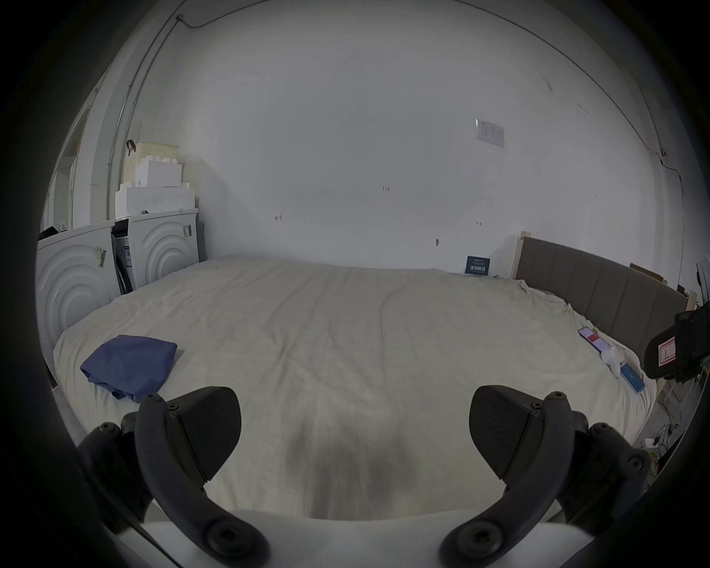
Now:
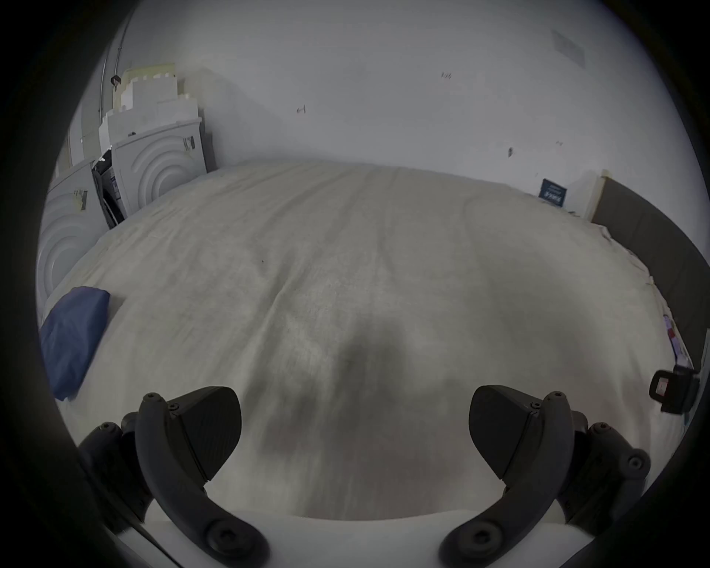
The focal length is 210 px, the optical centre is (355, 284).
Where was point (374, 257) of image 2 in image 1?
[326, 336]
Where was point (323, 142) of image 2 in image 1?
[294, 246]
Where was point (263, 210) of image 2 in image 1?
[264, 308]
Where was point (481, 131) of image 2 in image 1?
[412, 231]
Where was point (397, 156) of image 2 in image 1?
[350, 258]
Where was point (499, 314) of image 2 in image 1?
[383, 355]
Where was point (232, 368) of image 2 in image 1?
[270, 377]
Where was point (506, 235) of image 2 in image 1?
[408, 315]
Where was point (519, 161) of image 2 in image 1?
[443, 247]
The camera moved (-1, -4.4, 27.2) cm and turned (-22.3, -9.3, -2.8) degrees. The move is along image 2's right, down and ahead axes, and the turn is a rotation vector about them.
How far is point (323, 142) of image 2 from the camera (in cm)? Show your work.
Match in image 1: (294, 246)
Lens distortion: too large to triangulate
Estimated depth: about 83.8 cm
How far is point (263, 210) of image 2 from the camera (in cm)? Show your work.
Match in image 1: (264, 308)
Lens distortion: too large to triangulate
Estimated depth: about 33.6 cm
